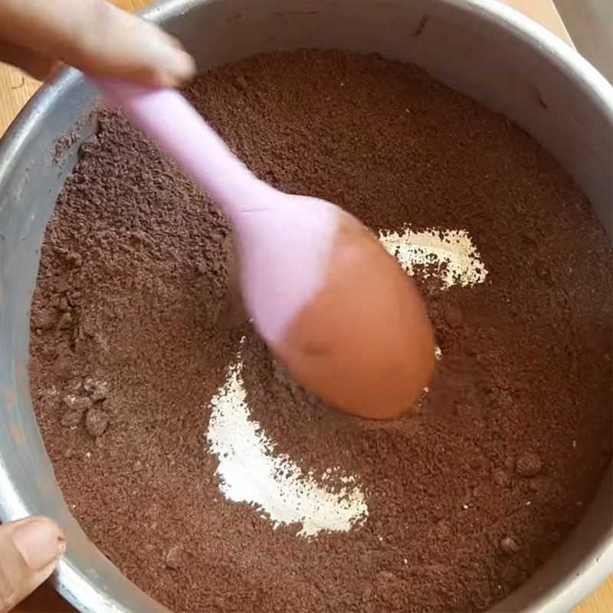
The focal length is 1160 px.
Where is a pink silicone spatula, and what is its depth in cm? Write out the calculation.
Location: (303, 270)
Endpoints: (105, 80), (415, 397)
Size in the image = sqrt((415 - 105)**2 + (397 - 80)**2) = 443 px
Actual size ~ 14.5 cm
Distance = focal length * actual size / size in the image = 1160 * 14.5 / 443 = 38.0 cm
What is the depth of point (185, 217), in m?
0.429
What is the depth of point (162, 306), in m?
0.420
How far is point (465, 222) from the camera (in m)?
0.441
